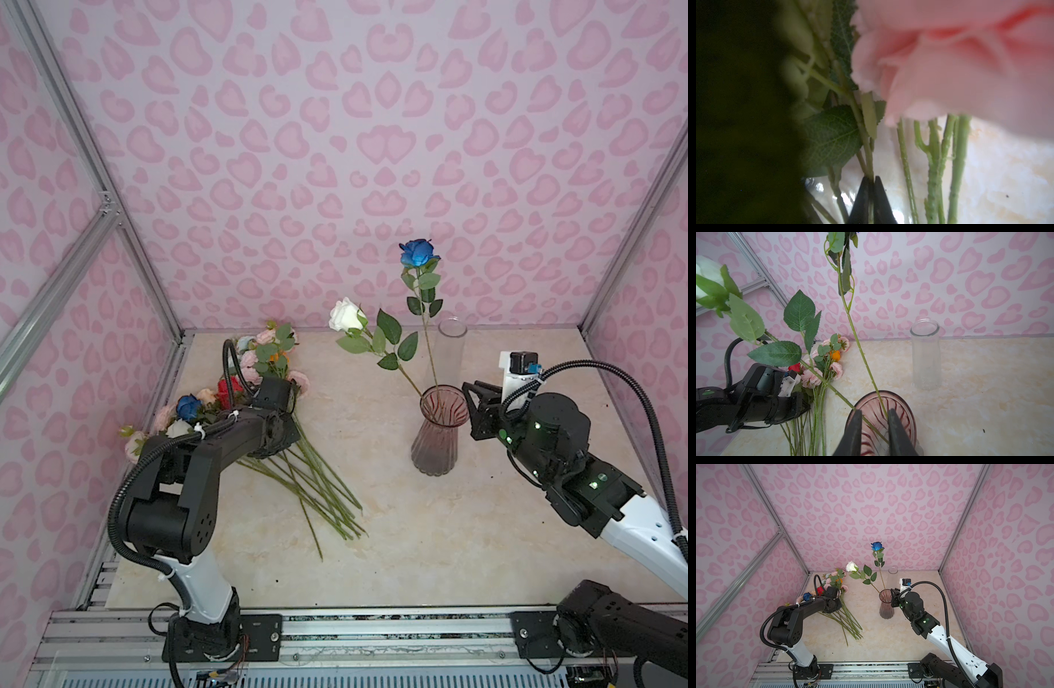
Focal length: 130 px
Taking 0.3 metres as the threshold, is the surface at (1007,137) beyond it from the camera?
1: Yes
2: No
2
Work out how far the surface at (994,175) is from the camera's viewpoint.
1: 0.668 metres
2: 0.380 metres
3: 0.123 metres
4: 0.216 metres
3
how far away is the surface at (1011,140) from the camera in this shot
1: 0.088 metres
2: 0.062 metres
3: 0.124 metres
3
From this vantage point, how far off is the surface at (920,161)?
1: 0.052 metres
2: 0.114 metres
2
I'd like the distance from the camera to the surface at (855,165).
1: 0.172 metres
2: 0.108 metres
2
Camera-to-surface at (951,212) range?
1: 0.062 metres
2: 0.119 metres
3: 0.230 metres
2
